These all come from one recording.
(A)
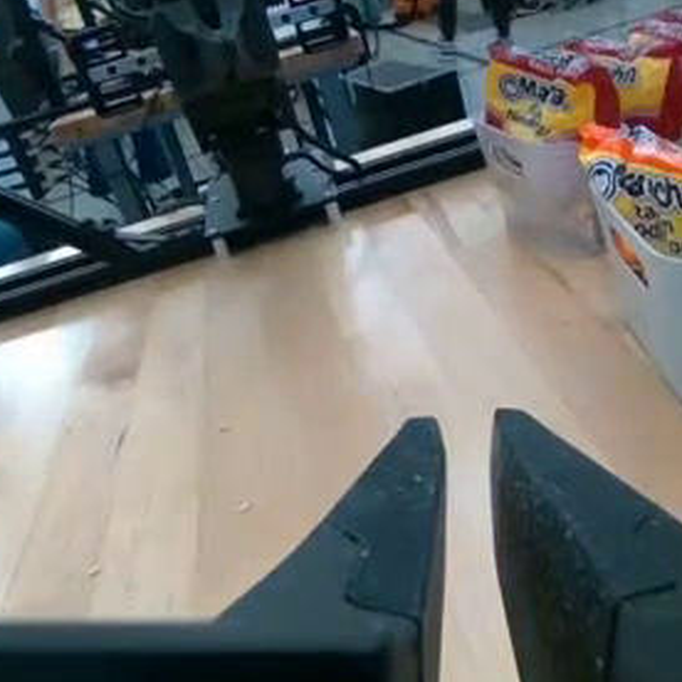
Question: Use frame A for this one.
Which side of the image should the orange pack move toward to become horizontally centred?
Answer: left

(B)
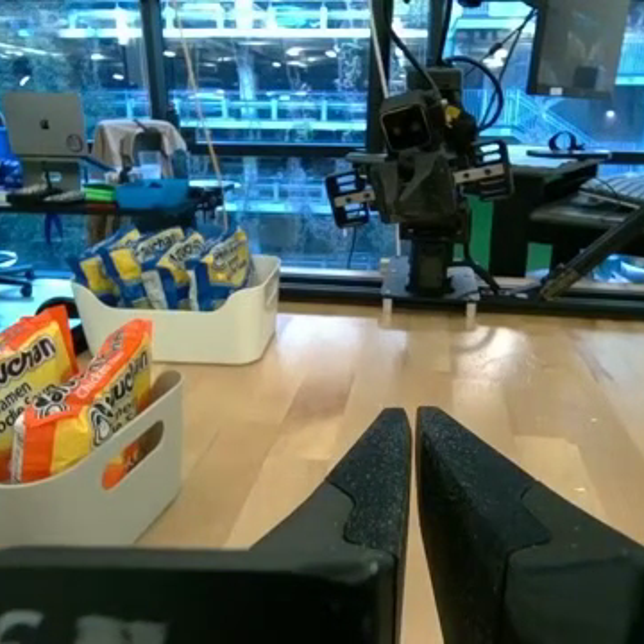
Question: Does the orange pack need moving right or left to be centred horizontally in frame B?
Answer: right

